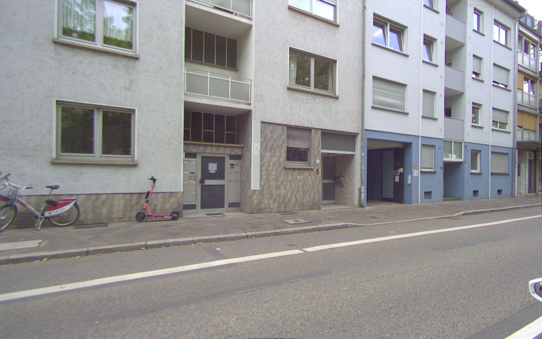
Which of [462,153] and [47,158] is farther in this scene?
[462,153]

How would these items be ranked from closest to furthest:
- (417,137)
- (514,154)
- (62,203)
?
(62,203) < (417,137) < (514,154)

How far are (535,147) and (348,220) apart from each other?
74.8 feet

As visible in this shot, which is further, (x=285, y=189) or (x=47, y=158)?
(x=285, y=189)

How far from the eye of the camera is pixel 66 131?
1193cm

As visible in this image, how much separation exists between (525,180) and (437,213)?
1595 cm

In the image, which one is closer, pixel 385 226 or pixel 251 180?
pixel 385 226

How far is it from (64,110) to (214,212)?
6.77 metres

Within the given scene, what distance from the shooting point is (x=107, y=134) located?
1267 cm

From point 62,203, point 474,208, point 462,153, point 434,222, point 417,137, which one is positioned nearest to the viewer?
point 62,203

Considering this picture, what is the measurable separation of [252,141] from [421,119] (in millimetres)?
9916

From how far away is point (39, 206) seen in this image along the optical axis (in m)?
6.57

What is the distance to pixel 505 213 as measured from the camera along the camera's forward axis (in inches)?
448

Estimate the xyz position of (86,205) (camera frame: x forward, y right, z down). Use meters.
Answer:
(7.24, -4.86, 0.85)

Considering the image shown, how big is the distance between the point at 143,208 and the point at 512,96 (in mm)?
24599

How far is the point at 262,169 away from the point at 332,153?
15.4 feet

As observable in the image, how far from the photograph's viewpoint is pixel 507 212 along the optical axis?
39.3 ft

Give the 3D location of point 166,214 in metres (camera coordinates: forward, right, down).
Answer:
(7.93, -3.03, 1.17)

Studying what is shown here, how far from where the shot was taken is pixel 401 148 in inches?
567

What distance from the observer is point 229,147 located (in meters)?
9.90

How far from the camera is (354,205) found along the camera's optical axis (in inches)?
471

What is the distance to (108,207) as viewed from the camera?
24.5 feet

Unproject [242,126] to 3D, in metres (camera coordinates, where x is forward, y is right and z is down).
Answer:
(10.11, -1.12, -1.56)
